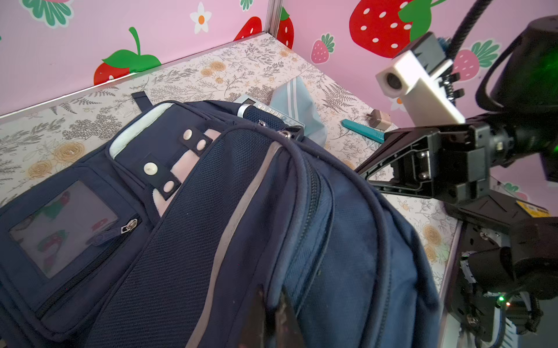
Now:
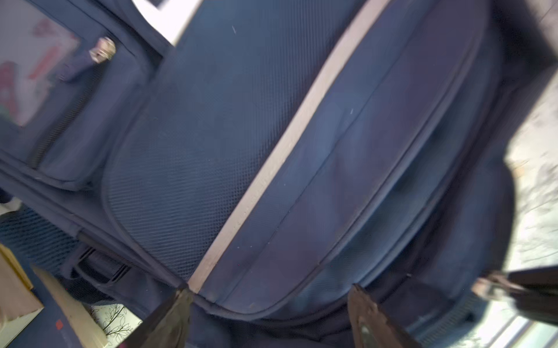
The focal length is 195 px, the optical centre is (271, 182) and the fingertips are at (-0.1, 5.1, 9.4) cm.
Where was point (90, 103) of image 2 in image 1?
[104, 264]
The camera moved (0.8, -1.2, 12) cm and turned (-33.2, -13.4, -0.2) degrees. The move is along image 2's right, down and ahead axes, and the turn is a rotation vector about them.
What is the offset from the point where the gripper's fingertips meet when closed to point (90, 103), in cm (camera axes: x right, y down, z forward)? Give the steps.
In image 1: (104, 264)
Lens distortion: small
Without the rotation = (104, 264) rotated by (33.2, 13.4, 0.2) degrees = (178, 142)
Parallax in x = 178 - 90 = 88 px
Pixels from centre = 178 - 271 = -93 px
Depth = (focal length × move right - pixels from centre × move ahead) / parallax = (195 × 0.8 - (-93) × 12) / 88 = (156 - (-1116)) / 88 = 1272 / 88 = 14.5 cm
Right of the camera ≈ -13.4 cm
Down from the camera ≈ -5.6 cm
From the fingertips = (right, down, depth) - fingertips = (-13.4, -5.6, 14.5) - (-0.1, 5.1, 9.4) = (-13.3, -10.7, 5.1) cm
Between the fingers? no
